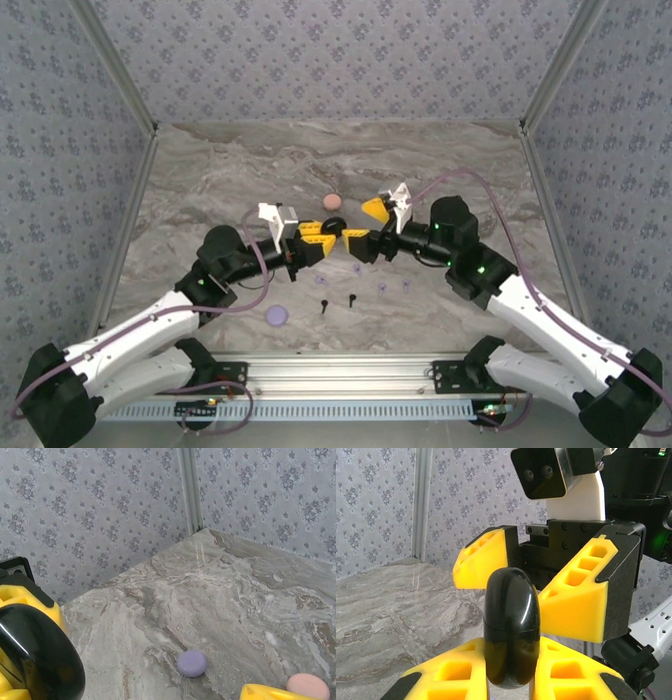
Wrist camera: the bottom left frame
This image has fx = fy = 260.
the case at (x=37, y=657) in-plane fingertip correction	Left by 3.1 cm and up by 2.2 cm.
